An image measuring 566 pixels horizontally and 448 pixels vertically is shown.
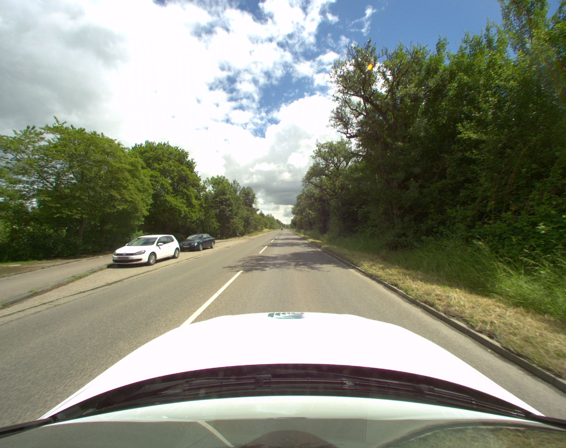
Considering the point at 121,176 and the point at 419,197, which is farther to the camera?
the point at 121,176

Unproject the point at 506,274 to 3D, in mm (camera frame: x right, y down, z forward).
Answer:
(5026, 1115, 5045)

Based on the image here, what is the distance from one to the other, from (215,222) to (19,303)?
44.8 metres

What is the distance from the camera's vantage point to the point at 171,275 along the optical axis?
824cm

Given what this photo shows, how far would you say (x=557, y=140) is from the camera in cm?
588

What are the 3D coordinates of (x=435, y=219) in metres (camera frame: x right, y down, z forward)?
(6.69, -0.20, 9.89)

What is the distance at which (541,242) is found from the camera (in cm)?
533

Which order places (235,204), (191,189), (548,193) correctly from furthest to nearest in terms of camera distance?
(235,204) → (191,189) → (548,193)

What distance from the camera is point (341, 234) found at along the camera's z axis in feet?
69.7

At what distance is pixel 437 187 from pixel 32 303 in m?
13.7

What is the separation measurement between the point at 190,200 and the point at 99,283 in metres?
28.9

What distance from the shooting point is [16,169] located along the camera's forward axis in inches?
644

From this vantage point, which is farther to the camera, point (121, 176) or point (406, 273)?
point (121, 176)

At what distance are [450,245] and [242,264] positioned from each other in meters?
7.44

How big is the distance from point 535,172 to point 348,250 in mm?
8415

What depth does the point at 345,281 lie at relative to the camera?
21.0 feet

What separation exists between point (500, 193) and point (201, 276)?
33.1 ft

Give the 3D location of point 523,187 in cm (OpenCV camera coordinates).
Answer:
(739, -111, 693)

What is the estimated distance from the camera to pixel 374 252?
1275 cm

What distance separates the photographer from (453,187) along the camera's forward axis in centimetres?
993

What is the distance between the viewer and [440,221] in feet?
31.4

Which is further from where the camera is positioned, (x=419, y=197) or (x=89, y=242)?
(x=89, y=242)

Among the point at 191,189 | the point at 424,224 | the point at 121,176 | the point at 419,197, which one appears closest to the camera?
the point at 424,224
